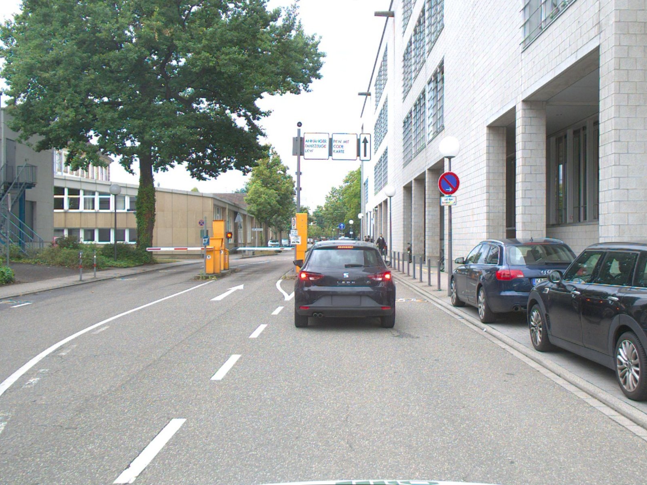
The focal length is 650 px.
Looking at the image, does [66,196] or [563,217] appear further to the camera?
[66,196]

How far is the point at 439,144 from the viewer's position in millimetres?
29201

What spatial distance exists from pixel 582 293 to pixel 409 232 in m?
36.5

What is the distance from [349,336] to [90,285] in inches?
606

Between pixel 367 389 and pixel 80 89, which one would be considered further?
pixel 80 89

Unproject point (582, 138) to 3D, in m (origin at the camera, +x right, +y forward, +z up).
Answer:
(8.16, 20.21, 3.11)

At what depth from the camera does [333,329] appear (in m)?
11.0

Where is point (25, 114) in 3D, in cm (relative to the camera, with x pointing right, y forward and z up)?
(-1393, 3119, 569)

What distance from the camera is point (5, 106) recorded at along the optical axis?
31.7m

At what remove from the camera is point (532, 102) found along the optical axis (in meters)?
16.7

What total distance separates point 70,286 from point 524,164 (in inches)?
581

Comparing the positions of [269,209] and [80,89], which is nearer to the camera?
[80,89]

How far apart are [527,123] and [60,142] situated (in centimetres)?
2382

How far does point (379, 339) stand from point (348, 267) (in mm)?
1242

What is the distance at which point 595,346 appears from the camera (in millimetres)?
7076

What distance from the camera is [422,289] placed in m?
19.1

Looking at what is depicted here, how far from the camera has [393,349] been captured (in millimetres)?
9135

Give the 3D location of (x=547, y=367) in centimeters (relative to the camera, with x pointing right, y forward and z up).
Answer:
(276, 795, -147)

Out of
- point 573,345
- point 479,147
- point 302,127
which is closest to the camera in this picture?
point 573,345

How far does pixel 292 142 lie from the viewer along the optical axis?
26.7 meters

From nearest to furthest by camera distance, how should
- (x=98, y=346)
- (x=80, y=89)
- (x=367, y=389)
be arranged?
(x=367, y=389), (x=98, y=346), (x=80, y=89)

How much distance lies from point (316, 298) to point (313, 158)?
16.7 metres

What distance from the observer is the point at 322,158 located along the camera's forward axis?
26.6 m
